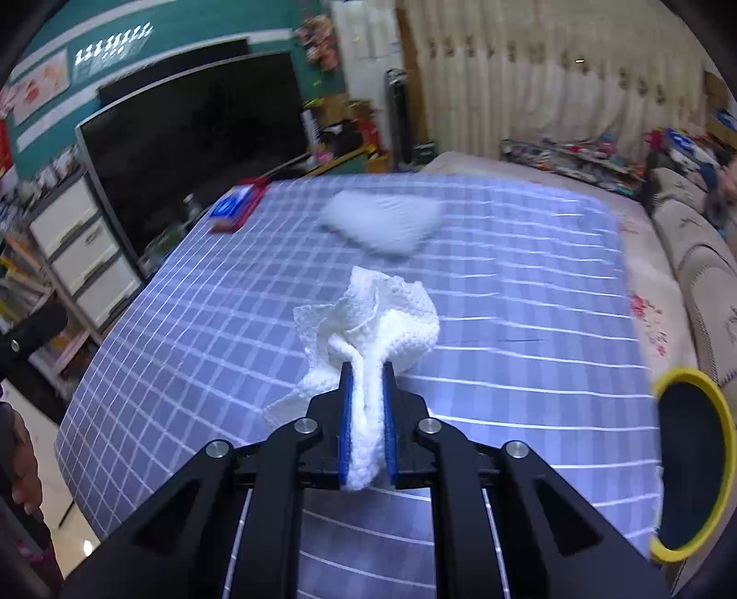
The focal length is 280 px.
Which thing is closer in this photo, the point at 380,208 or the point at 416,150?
the point at 380,208

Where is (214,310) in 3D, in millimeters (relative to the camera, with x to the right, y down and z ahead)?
(-160, 9, 271)

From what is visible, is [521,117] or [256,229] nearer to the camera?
[256,229]

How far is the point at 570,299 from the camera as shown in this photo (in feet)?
0.683

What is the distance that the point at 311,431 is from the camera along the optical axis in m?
0.069

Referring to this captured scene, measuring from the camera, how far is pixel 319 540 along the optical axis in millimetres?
118

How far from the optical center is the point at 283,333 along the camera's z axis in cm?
23.5

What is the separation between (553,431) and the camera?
0.139 m

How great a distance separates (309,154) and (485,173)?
126.9 centimetres

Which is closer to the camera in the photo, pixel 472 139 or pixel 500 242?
pixel 500 242

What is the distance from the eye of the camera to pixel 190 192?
4.167 ft

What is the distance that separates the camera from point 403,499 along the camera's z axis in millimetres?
132

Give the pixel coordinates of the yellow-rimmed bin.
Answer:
[726,415]

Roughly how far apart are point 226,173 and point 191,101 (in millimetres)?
521

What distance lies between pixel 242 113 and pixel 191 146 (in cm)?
38.9

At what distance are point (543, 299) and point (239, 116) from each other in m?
1.807

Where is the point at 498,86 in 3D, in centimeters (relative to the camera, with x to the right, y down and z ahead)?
(117.2, -190.3, 175.3)

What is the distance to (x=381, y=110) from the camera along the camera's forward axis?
1.983 metres
